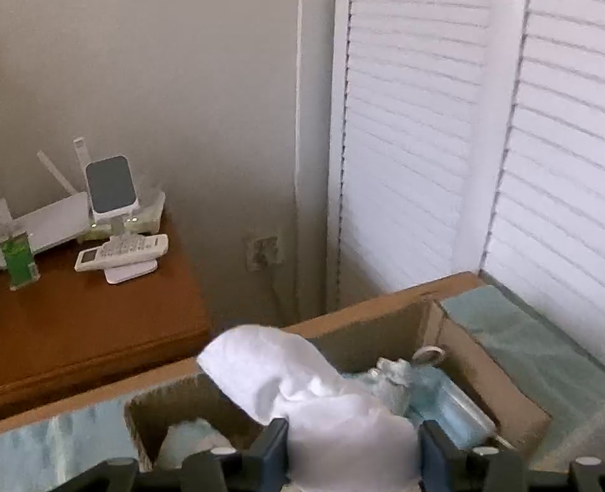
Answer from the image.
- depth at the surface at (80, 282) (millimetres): 606
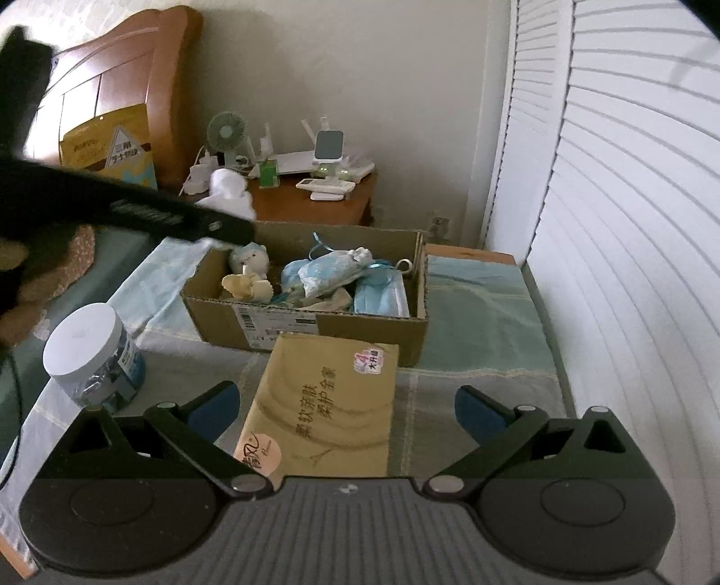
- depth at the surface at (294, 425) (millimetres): 199
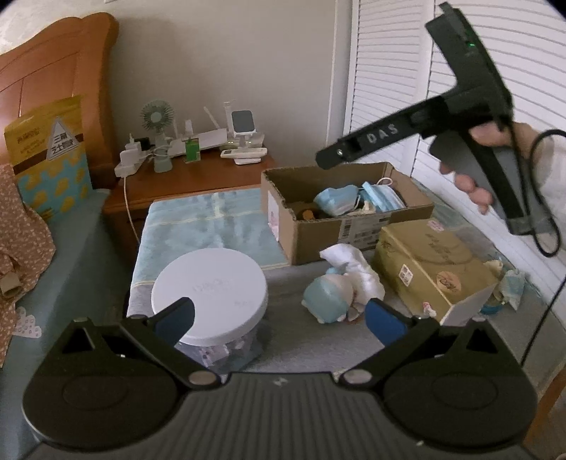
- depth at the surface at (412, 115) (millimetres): 147
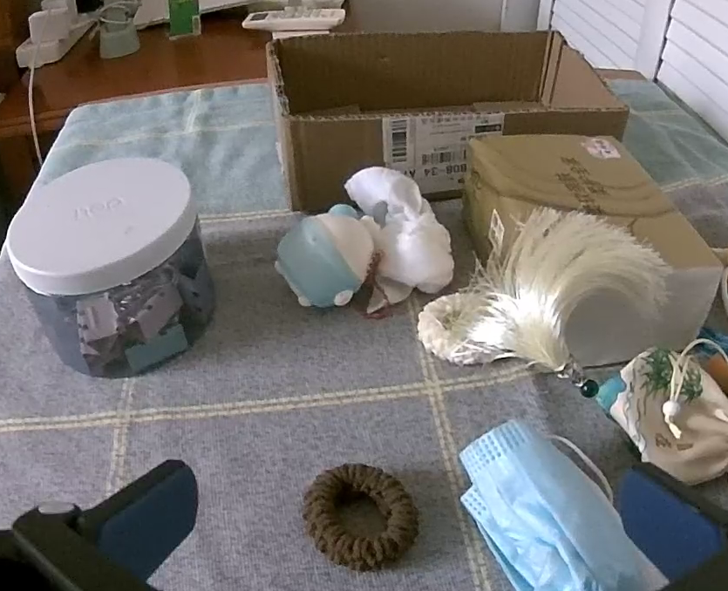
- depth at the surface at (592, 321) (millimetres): 282
